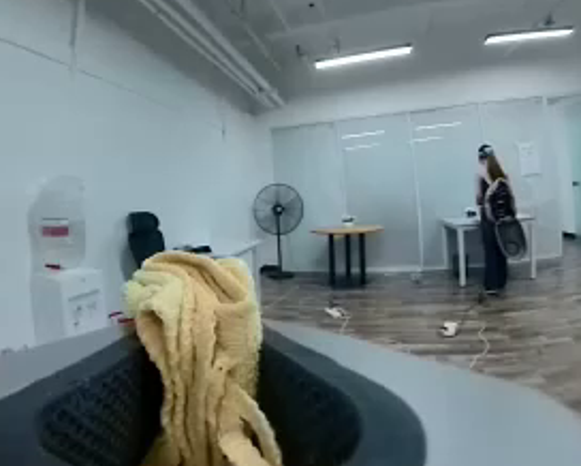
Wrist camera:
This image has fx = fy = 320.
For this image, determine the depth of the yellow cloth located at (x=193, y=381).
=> Its depth is about 9.6 centimeters.
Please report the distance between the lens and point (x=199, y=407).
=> I'd say 9.4 centimeters.
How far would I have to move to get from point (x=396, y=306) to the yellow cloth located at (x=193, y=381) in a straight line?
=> I'd say 322.9 centimeters.
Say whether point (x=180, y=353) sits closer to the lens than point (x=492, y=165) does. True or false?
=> True.
